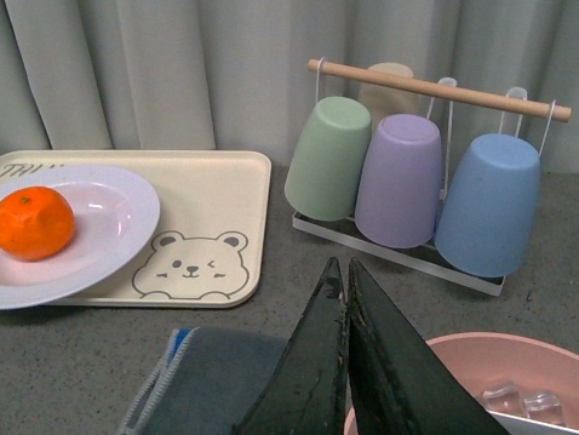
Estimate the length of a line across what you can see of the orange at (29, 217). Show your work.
Actual size: about 7.3 cm
Endpoints: (19, 191), (45, 257)
Size in pixels = sqrt((45 - 19)^2 + (257 - 191)^2) = 71 px
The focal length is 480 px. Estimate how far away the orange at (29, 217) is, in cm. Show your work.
Depth = focal length * actual size / size in pixels = 480 * 7.3 / 71 = 49.4 cm
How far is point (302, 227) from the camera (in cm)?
54.2
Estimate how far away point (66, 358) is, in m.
0.405
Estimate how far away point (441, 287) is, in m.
0.469
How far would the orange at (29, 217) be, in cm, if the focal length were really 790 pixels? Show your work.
Depth = focal length * actual size / size in pixels = 790 * 7.3 / 71 = 81.2 cm
